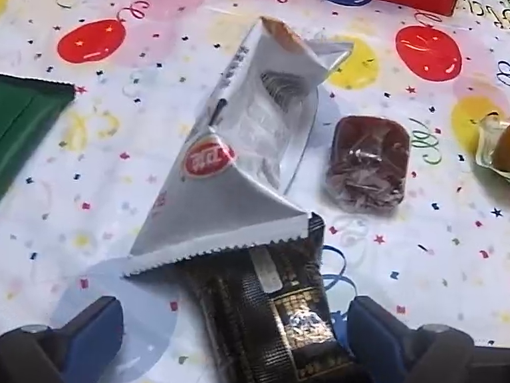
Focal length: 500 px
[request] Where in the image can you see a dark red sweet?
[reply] column 369, row 162
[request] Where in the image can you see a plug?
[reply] Not visible.
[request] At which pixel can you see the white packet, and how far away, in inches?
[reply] column 241, row 150, 6 inches
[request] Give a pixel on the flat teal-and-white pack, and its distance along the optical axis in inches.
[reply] Not in this picture.
